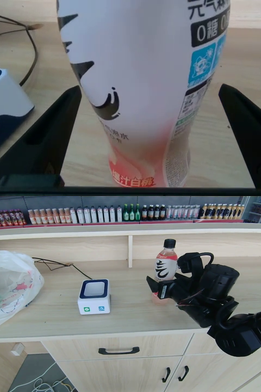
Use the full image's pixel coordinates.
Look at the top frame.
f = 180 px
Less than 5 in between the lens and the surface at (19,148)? yes
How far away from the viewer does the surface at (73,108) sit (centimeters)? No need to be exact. 10 cm
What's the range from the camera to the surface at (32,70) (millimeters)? 317 mm
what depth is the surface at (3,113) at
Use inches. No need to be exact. 8 in
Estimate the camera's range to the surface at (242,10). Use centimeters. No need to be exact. 32 cm
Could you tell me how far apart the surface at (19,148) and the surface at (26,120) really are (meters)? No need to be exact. 0.19 m
